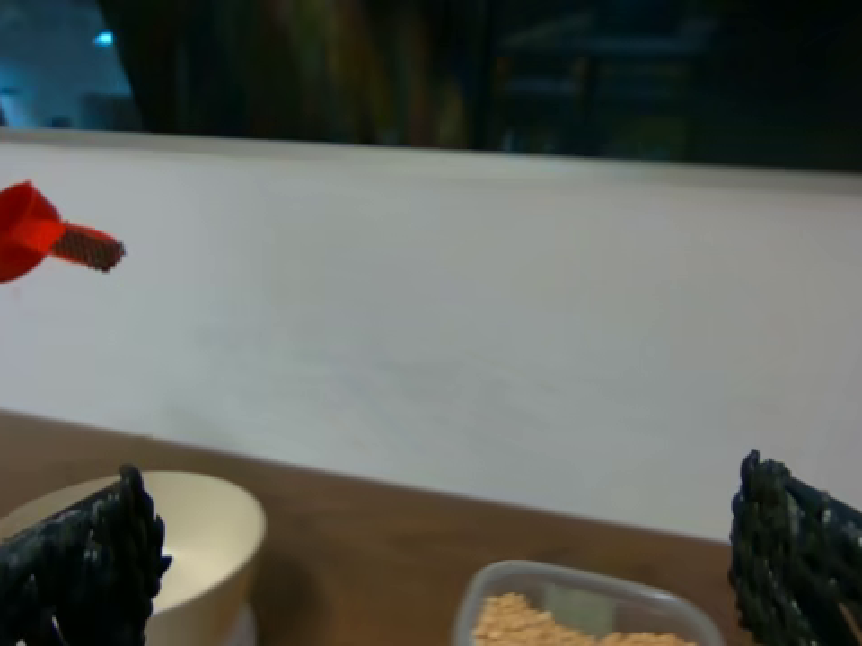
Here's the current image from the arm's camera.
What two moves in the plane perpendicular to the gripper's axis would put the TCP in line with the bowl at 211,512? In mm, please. It's 169 millimetres left and 240 millimetres down.
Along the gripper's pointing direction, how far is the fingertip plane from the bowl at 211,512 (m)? Looks like 0.26 metres.
